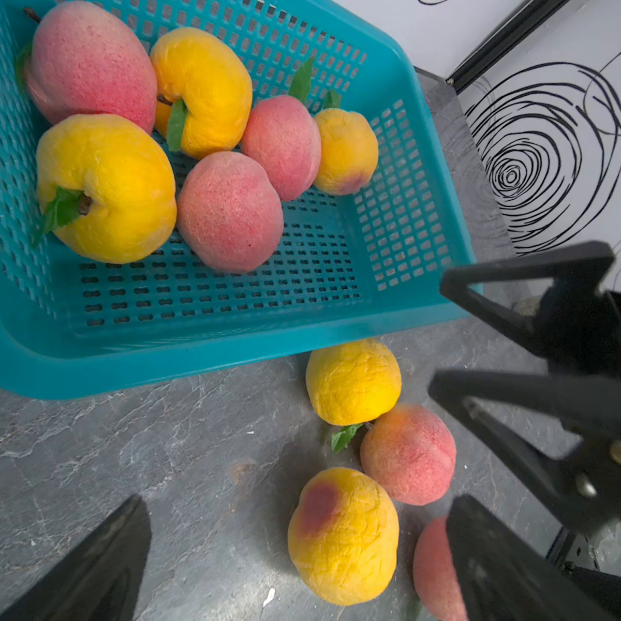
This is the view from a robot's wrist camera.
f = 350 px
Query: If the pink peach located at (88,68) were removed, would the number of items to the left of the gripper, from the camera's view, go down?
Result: yes
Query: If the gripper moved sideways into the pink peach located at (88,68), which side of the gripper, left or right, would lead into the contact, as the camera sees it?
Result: left
